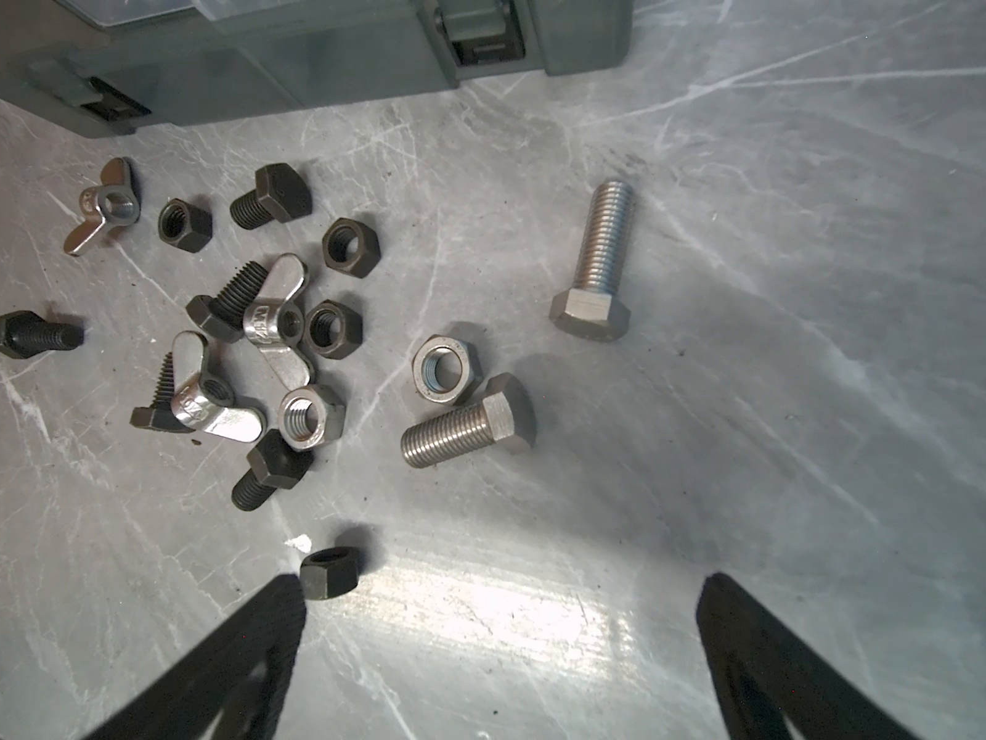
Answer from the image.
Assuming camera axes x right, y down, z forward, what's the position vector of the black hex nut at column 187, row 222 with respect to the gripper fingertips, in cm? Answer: (-14.8, -11.2, 10.4)
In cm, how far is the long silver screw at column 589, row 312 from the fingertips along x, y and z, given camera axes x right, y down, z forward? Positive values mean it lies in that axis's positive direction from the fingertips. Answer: (3.0, -6.4, 3.8)
